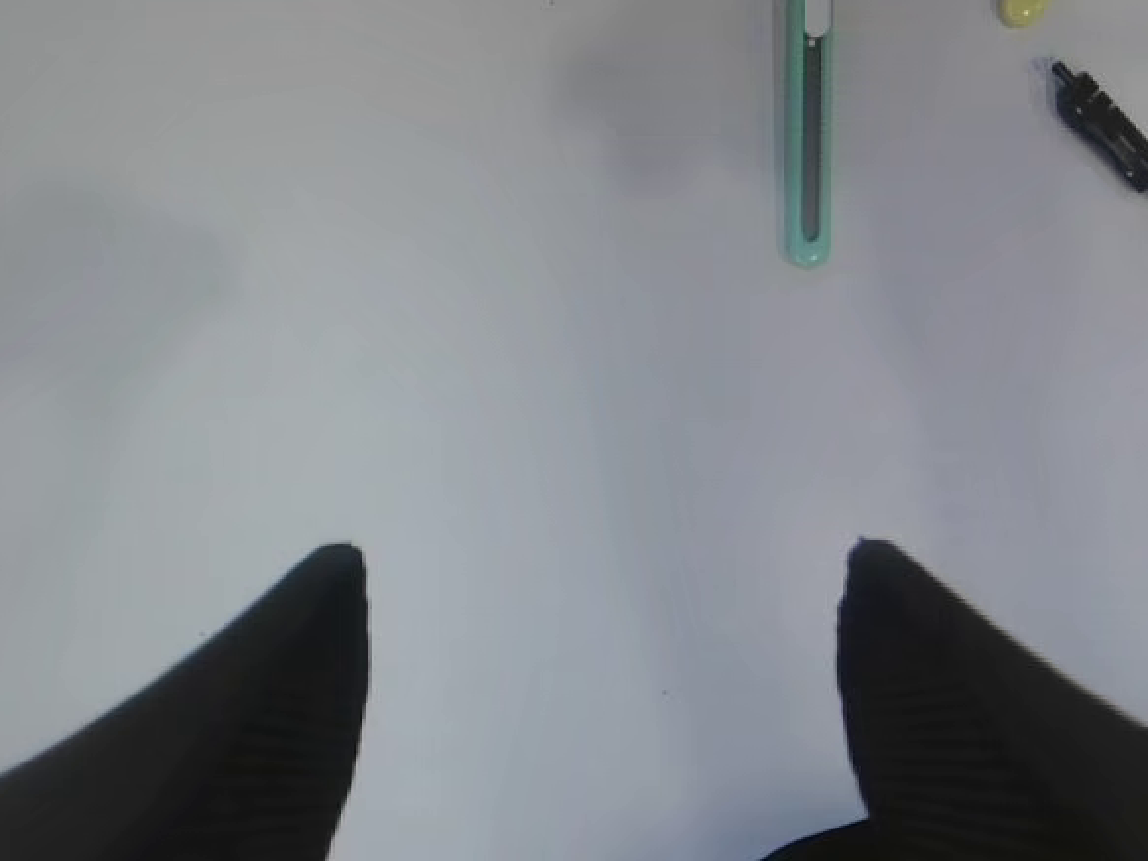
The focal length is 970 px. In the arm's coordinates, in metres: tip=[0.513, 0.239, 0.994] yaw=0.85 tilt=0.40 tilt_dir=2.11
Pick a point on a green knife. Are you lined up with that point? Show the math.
Green knife: at (806, 113)
Where the gripper would land: (518, 451)
Gap right in the picture ~ 0.101 m
Gap up in the picture ~ 0.120 m
Picture right, in the arm's axes = (cos(yaw), sin(yaw)) = (cos(0.85), sin(0.85)) = (0.660, 0.751)
Picture up, in the arm's axes = (-sin(yaw), cos(yaw)) = (-0.751, 0.660)
Move = gap right * picture right + gap up * picture up = 0.101 * (0.660, 0.751) + 0.120 * (-0.751, 0.660) = (-0.023, 0.155) m
New position = tip + move = (0.513, 0.239) + (-0.023, 0.155) = (0.490, 0.394) m
Length of the move = sqrt((-0.023)**2 + 0.155**2) = 0.157 m
Lined up (within 0.02 m)? 0.157 >= 0.02, so no
